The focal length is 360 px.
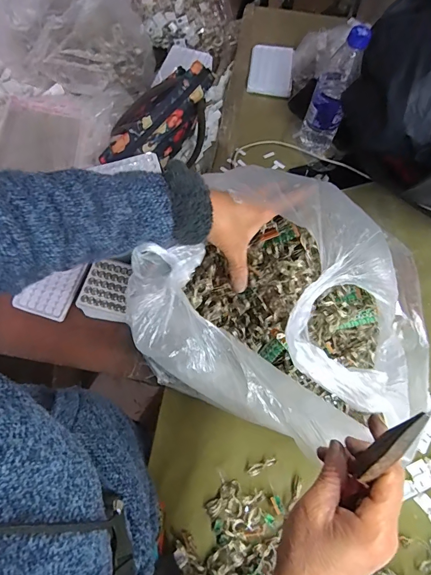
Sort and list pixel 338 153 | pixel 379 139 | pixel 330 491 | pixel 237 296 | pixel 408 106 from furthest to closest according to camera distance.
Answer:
pixel 338 153 > pixel 379 139 > pixel 408 106 > pixel 237 296 > pixel 330 491

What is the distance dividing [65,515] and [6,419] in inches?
2.86

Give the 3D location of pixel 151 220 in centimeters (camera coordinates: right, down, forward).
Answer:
(-6.1, -6.5, 35.1)

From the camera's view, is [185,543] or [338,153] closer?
[185,543]

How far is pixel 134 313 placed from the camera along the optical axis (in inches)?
13.34

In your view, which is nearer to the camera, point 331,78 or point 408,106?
point 408,106

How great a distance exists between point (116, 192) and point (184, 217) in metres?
0.068

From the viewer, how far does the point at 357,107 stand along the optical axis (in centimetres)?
58.2

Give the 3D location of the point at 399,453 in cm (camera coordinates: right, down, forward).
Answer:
(12.2, 11.0, 24.3)

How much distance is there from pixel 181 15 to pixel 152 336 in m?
0.787

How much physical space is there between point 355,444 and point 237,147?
0.584 metres

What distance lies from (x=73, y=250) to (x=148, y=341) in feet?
0.372

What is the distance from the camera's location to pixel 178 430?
0.537 m

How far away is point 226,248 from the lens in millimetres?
409

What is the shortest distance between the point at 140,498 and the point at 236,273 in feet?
0.853

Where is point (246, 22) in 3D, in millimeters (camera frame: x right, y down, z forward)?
(75, -633, 866)

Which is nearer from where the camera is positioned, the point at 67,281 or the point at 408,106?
the point at 408,106

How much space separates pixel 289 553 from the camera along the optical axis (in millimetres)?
257

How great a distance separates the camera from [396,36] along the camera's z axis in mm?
501

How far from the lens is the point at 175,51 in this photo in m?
0.787

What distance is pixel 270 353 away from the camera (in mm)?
480

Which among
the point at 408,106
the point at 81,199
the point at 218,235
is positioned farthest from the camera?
the point at 408,106

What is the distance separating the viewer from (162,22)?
0.799 metres
